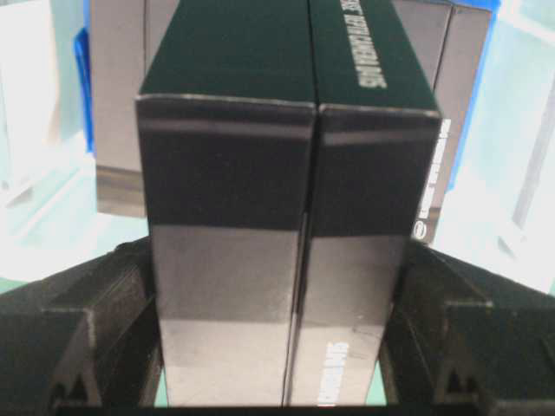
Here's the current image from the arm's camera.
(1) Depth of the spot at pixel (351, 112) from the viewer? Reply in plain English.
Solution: Seen from the camera, the spot at pixel (351, 112) lies at a depth of 96 millimeters.
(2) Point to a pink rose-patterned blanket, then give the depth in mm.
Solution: I'd need a view that shows the pink rose-patterned blanket, and this one doesn't.
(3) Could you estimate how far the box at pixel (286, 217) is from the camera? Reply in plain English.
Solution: Seen from the camera, the box at pixel (286, 217) lies at a depth of 109 millimeters.
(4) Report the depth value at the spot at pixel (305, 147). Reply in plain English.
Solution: The distance between the camera and the spot at pixel (305, 147) comes out to 100 millimeters.
